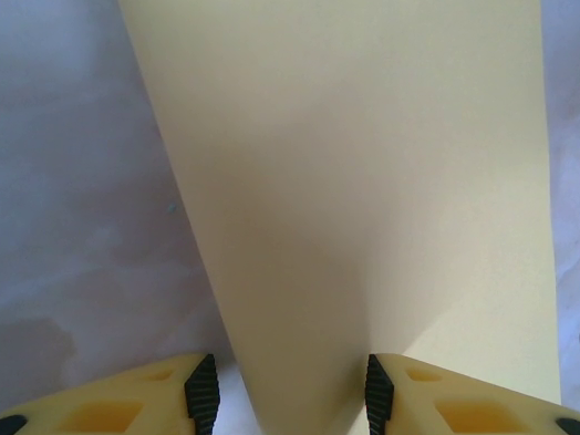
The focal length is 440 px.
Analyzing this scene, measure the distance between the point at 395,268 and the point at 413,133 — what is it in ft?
0.10

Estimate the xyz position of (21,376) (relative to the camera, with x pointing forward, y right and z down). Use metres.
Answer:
(0.080, -0.050, 0.030)

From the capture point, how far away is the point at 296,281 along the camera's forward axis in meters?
0.10

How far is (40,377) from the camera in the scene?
0.08 metres

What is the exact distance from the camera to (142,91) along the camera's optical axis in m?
0.07

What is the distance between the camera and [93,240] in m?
0.08

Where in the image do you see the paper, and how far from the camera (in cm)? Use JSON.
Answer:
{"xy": [338, 166], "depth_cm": 9.2}

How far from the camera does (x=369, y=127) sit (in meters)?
0.09

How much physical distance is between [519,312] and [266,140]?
0.295ft

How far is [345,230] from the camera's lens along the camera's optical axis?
0.10 meters

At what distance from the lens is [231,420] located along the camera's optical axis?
98 millimetres

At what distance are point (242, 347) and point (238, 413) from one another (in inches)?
0.67

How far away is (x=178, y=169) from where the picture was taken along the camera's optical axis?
0.264 ft

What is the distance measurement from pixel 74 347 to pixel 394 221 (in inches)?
2.81

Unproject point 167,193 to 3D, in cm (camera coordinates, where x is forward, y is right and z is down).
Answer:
(8.1, -2.3, -0.5)

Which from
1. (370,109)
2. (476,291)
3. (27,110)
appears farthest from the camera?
(476,291)

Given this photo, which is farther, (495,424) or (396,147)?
(396,147)

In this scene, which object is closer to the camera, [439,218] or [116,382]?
[116,382]
